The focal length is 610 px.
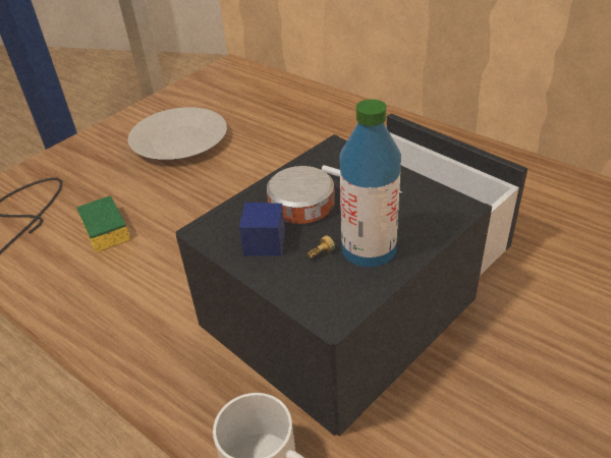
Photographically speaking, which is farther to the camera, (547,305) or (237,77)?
(237,77)

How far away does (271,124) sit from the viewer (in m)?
1.27

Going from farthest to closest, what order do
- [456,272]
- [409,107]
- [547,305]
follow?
[409,107]
[547,305]
[456,272]

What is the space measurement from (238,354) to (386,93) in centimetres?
71.5

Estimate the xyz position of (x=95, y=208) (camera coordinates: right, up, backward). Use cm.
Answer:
(-35.3, 3.5, -103.0)

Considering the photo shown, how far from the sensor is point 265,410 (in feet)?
2.27

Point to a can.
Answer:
(302, 193)

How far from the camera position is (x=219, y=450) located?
627mm

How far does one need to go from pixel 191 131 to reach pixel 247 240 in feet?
2.04

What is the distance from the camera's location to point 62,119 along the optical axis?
7.259 feet

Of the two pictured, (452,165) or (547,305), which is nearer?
(547,305)

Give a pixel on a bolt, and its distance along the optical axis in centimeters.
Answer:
(323, 245), 70.7 centimeters

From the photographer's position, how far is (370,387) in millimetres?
726

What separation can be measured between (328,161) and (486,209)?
9.04 inches

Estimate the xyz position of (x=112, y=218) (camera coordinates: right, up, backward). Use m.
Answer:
(-0.317, 0.018, -1.006)

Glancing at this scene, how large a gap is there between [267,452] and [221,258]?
23.2 centimetres

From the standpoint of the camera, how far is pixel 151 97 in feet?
4.58

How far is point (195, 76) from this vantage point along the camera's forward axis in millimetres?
1463

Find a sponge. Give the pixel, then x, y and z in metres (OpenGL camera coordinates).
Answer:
[103, 223], at (-0.329, 0.009, -0.997)

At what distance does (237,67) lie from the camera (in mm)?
1488
